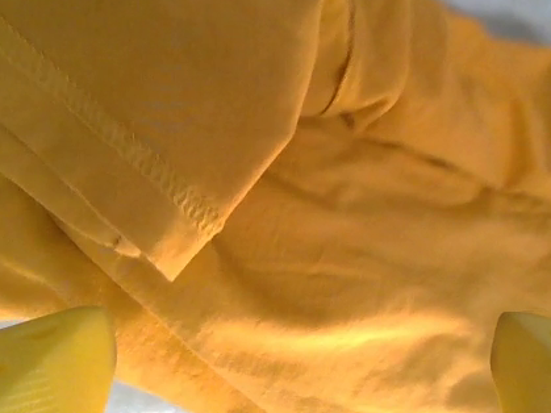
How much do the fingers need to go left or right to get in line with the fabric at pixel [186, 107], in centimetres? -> 3.3 centimetres to the left, approximately.
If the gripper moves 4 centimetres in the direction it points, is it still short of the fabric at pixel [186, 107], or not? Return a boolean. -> true
